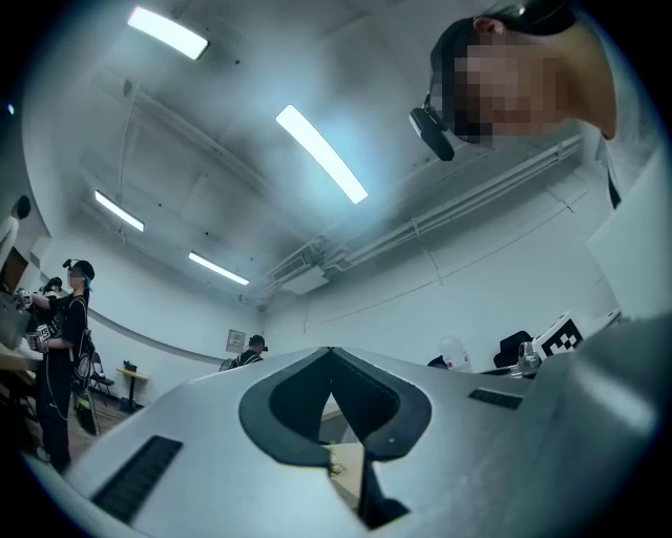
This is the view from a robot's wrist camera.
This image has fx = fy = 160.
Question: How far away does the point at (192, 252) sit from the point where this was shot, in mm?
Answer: 2154 mm

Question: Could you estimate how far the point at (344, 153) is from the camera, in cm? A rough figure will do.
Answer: 205 cm

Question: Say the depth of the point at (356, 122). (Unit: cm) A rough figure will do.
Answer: 170 cm

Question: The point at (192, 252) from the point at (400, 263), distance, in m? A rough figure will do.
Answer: 3.54 m

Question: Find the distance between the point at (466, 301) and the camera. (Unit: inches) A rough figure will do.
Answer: 66 in

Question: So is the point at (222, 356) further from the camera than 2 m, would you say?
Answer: yes

